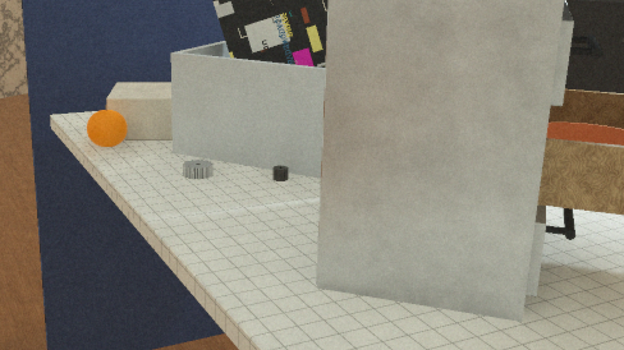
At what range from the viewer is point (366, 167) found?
77.7cm

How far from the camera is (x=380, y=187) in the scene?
2.555 ft

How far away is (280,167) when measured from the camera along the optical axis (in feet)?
3.878

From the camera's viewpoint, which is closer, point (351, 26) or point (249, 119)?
point (351, 26)

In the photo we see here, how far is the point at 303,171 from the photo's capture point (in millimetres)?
1205

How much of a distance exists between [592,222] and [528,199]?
0.360 m

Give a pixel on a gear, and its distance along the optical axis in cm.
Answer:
(197, 169), 116.4 cm

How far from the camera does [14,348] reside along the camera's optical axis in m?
1.971

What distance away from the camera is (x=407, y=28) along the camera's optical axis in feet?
2.384

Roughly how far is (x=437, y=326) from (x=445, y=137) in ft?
0.608

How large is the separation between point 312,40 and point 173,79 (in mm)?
240

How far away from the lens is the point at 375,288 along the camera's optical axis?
2.665 ft

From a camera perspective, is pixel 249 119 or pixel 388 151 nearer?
pixel 388 151

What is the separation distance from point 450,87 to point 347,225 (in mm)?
178

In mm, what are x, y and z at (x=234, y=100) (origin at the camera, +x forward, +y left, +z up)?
(1221, 123, 119)

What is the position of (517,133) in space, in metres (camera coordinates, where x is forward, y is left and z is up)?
(0.727, -0.191, 0.039)

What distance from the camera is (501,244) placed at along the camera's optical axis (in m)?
0.762
